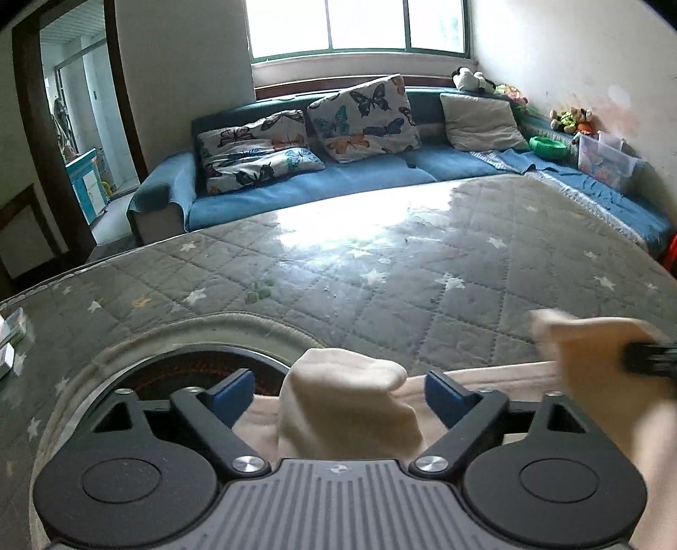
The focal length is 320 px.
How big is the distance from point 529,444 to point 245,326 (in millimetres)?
236

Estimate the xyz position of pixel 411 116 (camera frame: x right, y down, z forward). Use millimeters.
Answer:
(422, -1088, 1626)

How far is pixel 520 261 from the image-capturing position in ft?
0.97

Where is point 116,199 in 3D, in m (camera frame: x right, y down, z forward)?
(-2.574, -1.133, 2.793)

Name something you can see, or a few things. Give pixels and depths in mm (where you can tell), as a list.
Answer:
- dark round inset [203, 364]: 232 mm
- doorway [81, 140]
- blue sofa [339, 178]: 1371 mm
- grey quilted table [381, 271]: 300 mm
- clear plastic box [609, 161]
- cream garment [351, 402]: 171 mm

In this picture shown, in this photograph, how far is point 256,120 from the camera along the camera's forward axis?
153.4 cm

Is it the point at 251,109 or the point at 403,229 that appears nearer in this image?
the point at 403,229

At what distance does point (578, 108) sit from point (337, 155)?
5.763 ft

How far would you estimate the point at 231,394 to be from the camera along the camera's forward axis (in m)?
0.12

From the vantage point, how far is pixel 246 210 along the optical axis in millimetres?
1190

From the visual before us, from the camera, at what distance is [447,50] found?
212.5 cm

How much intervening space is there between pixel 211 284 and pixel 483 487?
30.8 centimetres

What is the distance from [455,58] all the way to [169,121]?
96.89 inches

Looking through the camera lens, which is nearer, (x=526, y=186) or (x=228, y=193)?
(x=526, y=186)

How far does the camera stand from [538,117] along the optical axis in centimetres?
167.4

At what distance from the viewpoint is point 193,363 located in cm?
23.3

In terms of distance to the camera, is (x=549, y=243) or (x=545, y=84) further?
(x=545, y=84)

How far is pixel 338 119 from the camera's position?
5.120ft
